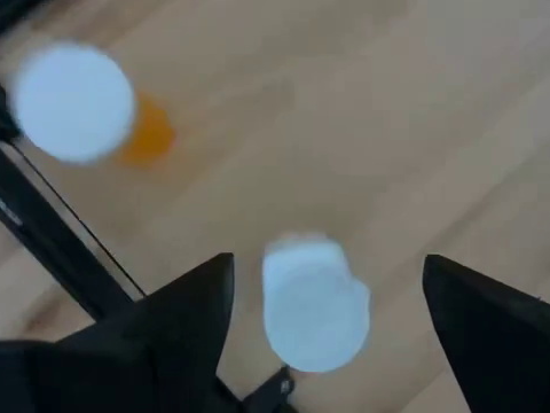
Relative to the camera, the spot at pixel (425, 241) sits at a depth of 217 mm.
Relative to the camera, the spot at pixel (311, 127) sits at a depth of 215 mm.
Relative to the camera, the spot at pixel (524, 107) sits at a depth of 213 mm.
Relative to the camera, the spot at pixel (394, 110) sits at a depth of 214 mm.
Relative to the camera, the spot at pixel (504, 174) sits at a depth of 215 mm.
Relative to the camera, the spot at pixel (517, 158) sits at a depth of 214 mm.
